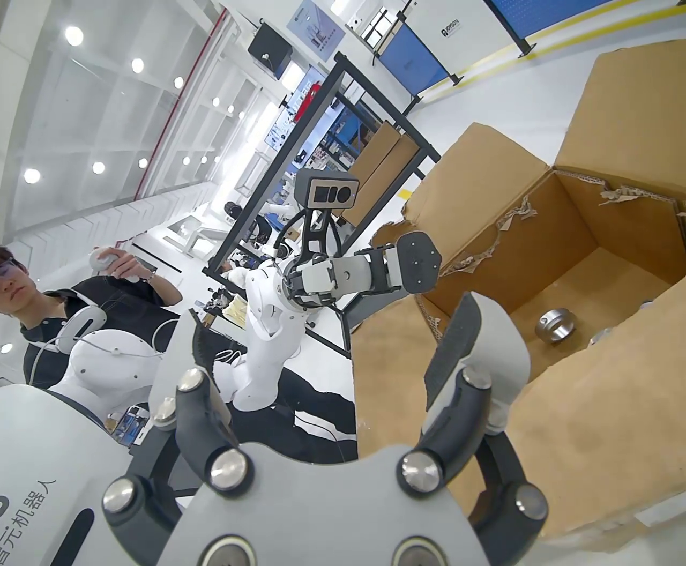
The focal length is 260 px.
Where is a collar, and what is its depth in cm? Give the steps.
Position in the image: (555, 324)
Edges: (541, 339), (569, 311)
Size in the image = √((569 − 541)² + (339 − 311)²) = 40 px
Real size ≈ 5.1 cm
Distance = focal length × real size / size in the image = 260 × 5.1 / 40 = 33.1 cm
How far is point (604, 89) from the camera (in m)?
0.236
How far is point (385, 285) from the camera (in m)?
0.273
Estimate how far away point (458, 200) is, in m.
0.365
